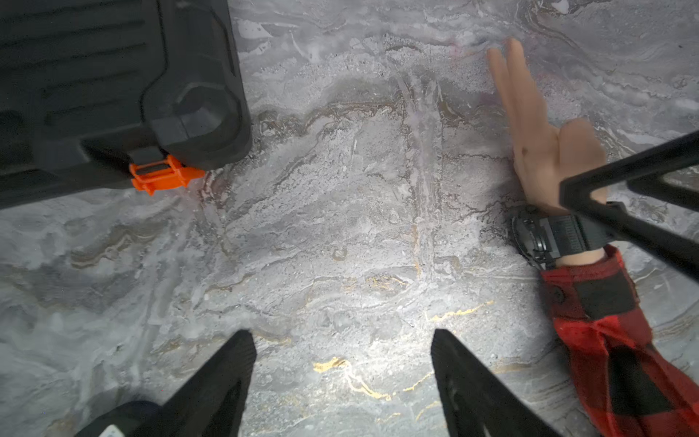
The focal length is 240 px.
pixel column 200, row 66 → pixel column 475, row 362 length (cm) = 20
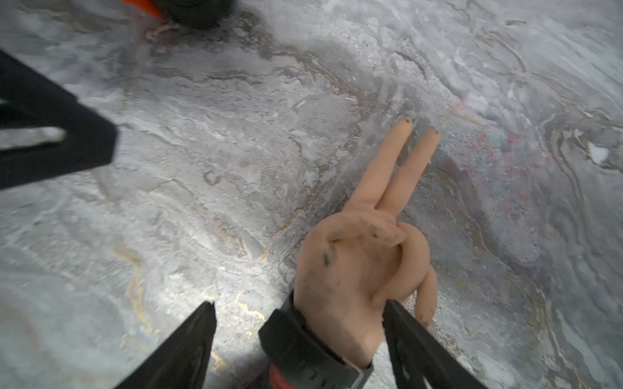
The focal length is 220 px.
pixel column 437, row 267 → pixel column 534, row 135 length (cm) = 17
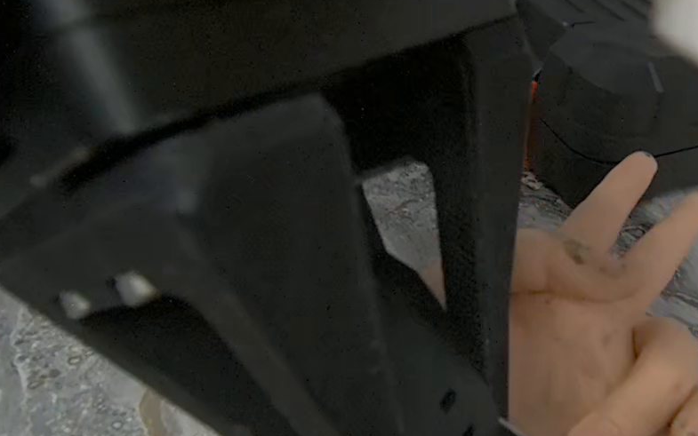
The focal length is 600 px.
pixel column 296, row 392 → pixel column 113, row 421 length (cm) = 15
